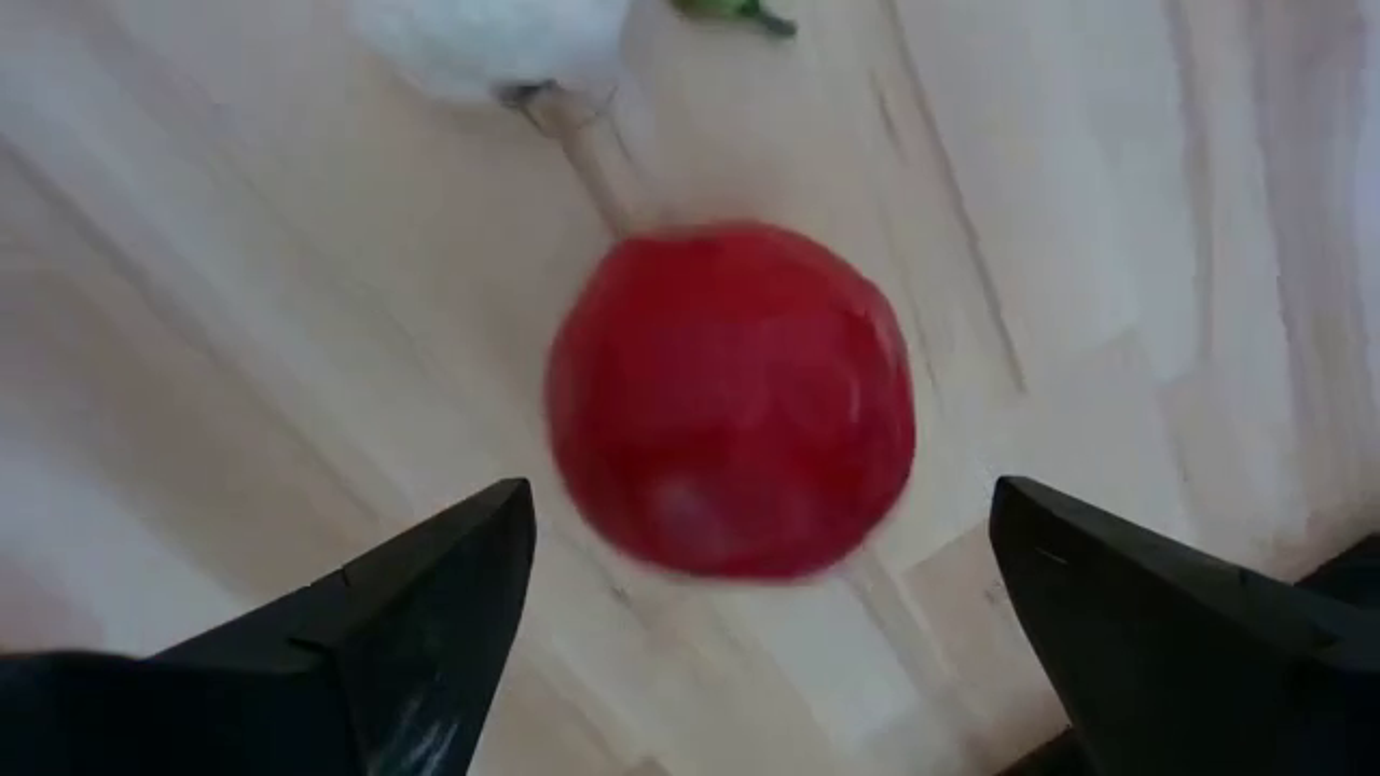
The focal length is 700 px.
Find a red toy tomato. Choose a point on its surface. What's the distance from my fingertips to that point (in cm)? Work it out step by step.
Where the fingertips would meet: pixel (766, 512), depth ≈ 10.9 cm
Red toy tomato: pixel (729, 417), depth ≈ 10.5 cm
Forward = object depth - fingertip depth = 10.5 - 10.9 = -0.4 cm
Right of the fingertips ≈ -0.6 cm
Down from the fingertips ≈ -1.5 cm
Straight-line distance = sqrt(forward^2 + right^2 + down^2) = sqrt((-0.4)^2 + (-0.6)^2 + (-1.5)^2) = 1.7 cm
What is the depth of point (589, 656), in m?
0.181
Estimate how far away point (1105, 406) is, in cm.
19.3
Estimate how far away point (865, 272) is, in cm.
16.1
